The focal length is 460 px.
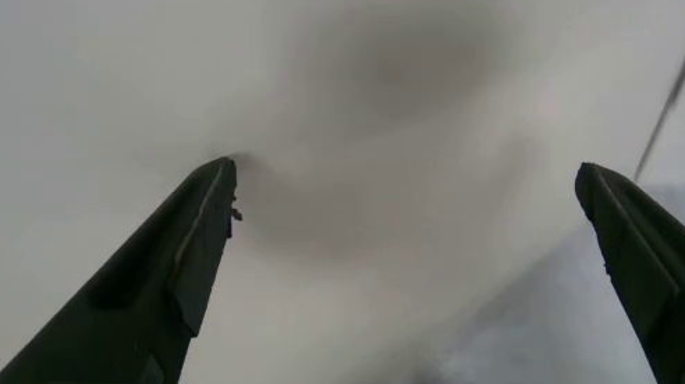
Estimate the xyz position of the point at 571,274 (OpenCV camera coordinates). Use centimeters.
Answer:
(32.5, 11.7, 62.5)

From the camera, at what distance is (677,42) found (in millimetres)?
251

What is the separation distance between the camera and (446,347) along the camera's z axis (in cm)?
68.2

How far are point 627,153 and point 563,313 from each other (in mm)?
305

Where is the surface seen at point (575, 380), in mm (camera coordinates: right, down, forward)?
(312, 253, 591)

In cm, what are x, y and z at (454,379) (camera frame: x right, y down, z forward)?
(16.5, 27.5, 66.3)

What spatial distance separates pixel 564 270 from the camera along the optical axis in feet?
2.070

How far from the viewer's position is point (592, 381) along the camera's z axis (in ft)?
1.906

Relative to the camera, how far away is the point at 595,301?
603mm

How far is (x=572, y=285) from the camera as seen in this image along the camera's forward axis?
0.621 meters

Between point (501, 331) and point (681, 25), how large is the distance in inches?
20.12

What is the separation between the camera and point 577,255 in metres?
0.628

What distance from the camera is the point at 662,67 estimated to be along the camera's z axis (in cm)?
27.4

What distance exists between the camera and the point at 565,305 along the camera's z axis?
2.031 ft
